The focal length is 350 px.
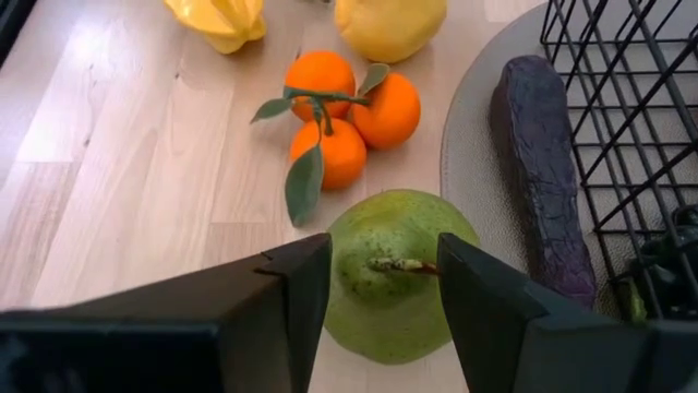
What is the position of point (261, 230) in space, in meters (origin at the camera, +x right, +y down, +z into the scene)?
(-0.053, 0.021, 0.211)

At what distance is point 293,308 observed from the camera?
0.227 feet

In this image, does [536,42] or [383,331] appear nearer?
[383,331]

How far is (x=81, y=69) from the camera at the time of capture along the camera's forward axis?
0.904 ft

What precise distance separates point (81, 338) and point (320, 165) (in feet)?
0.495

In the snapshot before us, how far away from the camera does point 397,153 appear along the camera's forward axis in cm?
22.7

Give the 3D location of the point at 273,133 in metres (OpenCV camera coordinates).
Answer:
(-0.051, -0.042, 0.239)

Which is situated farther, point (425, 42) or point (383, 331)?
point (425, 42)

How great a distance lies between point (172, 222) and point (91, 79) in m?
0.150

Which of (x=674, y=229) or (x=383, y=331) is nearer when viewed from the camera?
(x=383, y=331)

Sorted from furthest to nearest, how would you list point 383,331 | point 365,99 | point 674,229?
1. point 365,99
2. point 674,229
3. point 383,331

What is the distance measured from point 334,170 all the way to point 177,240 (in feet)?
0.344

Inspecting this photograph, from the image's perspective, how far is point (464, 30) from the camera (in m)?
0.269

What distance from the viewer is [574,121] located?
0.228 metres

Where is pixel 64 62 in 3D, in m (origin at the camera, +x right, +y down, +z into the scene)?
(-0.227, -0.106, 0.279)

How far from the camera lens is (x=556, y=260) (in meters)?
0.176

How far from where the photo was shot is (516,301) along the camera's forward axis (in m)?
0.066

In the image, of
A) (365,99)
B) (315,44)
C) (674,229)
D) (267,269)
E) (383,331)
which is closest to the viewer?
(267,269)

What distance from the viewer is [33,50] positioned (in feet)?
0.943

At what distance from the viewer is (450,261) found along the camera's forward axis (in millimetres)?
94

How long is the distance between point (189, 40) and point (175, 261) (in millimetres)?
180

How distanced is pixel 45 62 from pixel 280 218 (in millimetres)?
245

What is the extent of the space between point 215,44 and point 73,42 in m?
0.146
